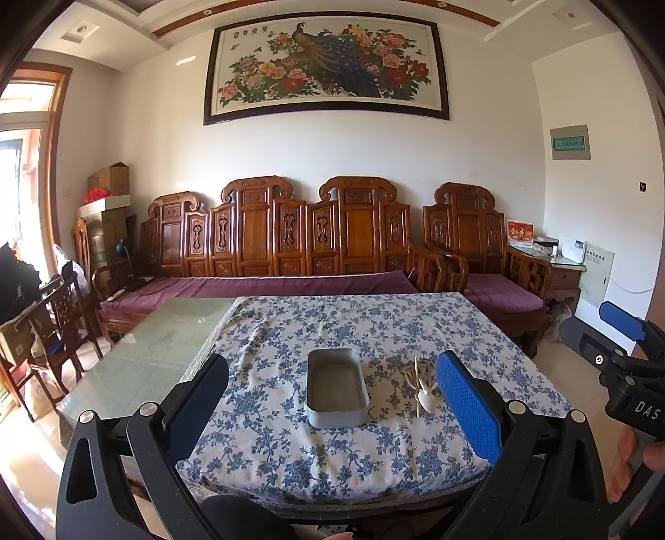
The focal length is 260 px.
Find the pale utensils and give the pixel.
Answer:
[421,384]

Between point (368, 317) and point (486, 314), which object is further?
point (486, 314)

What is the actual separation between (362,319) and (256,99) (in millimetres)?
1681

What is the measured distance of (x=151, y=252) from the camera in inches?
66.78

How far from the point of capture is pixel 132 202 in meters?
1.66

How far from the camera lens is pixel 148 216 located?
170.1cm

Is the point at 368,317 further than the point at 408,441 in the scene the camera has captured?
Yes

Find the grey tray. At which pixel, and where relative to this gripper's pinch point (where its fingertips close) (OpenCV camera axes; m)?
(337, 391), offset (0.013, 0.215, 0.423)

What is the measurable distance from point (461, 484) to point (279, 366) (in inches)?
20.47

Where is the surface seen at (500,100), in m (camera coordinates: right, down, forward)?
(1.399, -1.515, 1.359)

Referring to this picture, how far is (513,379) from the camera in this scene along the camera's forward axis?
20.45 inches

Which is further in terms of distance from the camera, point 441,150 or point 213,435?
point 441,150

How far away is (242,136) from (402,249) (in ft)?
4.58

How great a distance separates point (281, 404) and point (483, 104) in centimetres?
231.7

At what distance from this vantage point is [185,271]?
1709 mm

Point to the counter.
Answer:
[291, 457]

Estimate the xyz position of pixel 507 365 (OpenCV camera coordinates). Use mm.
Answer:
(500, 236, 576)

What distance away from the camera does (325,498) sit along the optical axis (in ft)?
1.05

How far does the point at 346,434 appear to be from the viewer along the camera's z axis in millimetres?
436

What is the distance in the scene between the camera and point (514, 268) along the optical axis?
1515 millimetres
